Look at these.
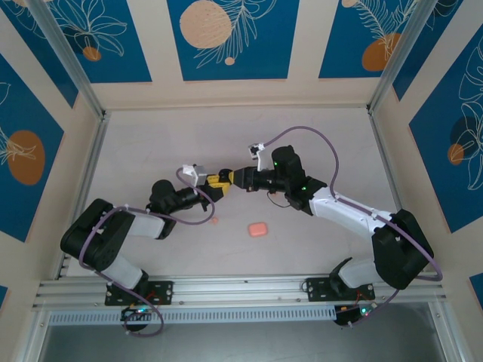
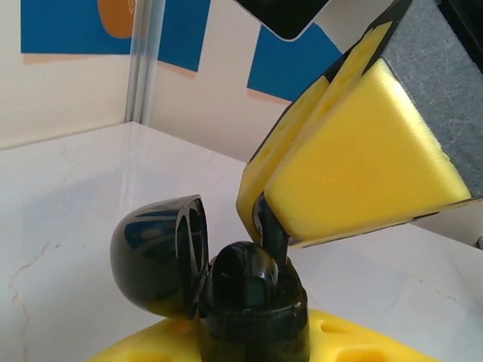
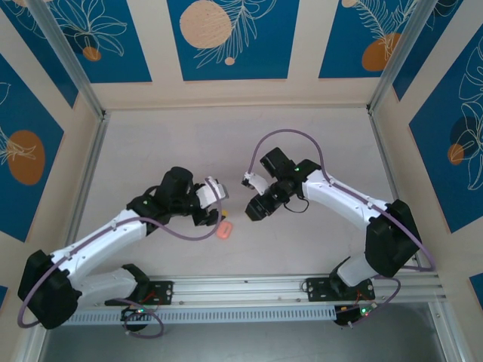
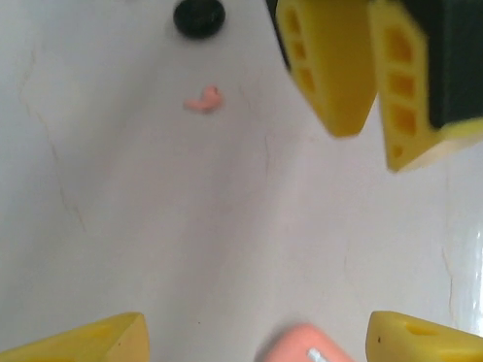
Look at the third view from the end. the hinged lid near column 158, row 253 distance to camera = 6.7 cm
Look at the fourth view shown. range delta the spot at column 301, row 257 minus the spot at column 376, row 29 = 15.3 cm
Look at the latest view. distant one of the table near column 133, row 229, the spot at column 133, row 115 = the spot at column 133, row 115
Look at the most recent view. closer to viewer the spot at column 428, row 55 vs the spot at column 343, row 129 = the spot at column 428, row 55
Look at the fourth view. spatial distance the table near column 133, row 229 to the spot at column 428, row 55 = 23.8 cm
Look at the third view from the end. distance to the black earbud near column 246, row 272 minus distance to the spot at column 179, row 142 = -69.2 cm
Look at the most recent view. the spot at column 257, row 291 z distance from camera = 25.1 cm
